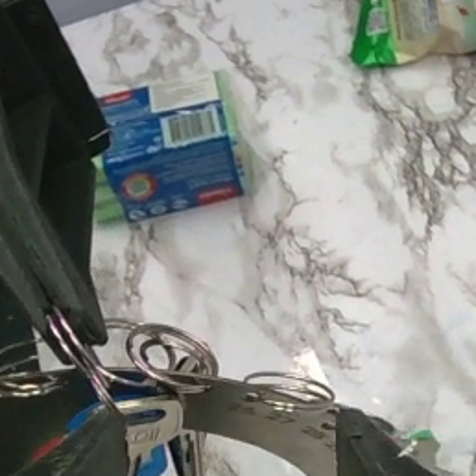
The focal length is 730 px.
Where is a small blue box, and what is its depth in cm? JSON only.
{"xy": [172, 159], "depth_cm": 50.4}
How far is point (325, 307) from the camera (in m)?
0.491
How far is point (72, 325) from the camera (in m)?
0.159
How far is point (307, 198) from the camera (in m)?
0.541
